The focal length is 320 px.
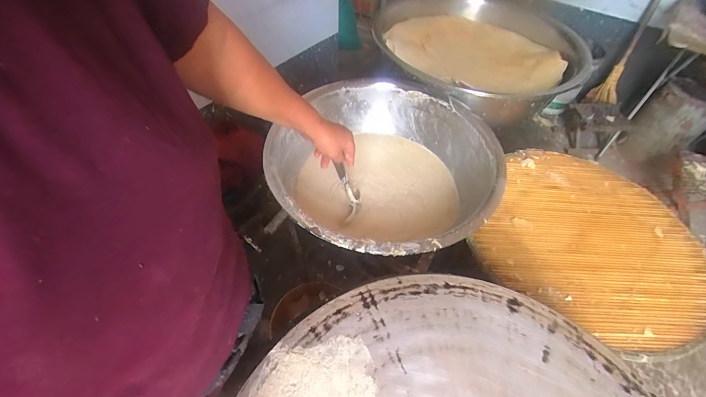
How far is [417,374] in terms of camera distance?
17.13 inches

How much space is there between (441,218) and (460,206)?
0.069 meters

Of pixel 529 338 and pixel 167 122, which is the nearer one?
pixel 167 122

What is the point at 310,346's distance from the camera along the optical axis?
1.497ft

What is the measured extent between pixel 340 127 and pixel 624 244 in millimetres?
779

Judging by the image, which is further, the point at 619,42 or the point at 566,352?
the point at 619,42

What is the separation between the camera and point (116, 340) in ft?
0.637

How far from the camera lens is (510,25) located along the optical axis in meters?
1.085

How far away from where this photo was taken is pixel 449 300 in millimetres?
510

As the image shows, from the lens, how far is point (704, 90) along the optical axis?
1.300 meters

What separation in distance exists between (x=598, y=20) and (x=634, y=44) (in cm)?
24.4

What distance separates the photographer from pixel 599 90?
5.869 ft

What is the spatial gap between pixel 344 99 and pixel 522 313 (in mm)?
703

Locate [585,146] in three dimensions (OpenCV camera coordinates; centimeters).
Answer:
(124.2, -27.8, 172.8)

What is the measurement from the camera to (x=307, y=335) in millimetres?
467

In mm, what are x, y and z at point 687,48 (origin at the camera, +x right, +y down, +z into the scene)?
(1295, -579, 1254)

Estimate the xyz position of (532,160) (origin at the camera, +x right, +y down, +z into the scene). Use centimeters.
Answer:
(54.1, -11.6, 97.7)

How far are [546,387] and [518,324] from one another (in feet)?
0.276

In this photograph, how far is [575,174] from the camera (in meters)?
0.955

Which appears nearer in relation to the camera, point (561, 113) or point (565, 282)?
point (565, 282)

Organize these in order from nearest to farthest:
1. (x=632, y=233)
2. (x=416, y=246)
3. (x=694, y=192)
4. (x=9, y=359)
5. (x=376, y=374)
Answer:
(x=9, y=359)
(x=376, y=374)
(x=416, y=246)
(x=632, y=233)
(x=694, y=192)

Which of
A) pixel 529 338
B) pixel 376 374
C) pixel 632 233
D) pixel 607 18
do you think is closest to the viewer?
pixel 376 374

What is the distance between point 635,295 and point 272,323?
3.049 ft
